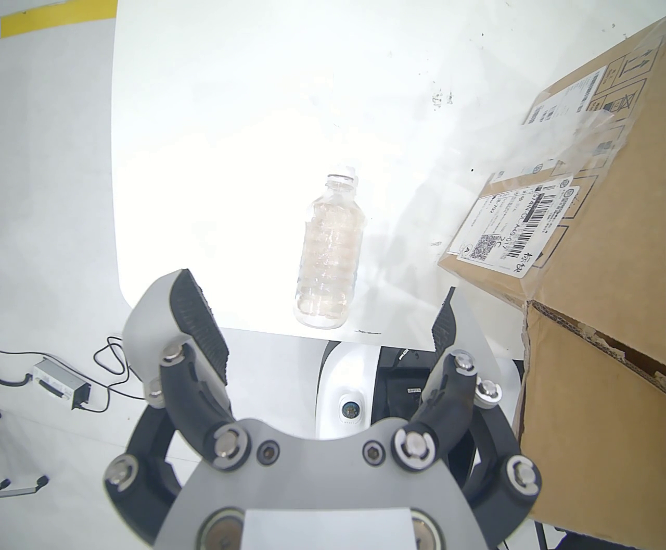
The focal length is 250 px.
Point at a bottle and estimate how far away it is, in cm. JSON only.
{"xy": [336, 222], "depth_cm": 26.5}
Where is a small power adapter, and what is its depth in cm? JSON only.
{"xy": [63, 384], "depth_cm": 105.3}
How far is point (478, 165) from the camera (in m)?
0.291
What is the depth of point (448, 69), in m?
0.270
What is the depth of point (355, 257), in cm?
28.7
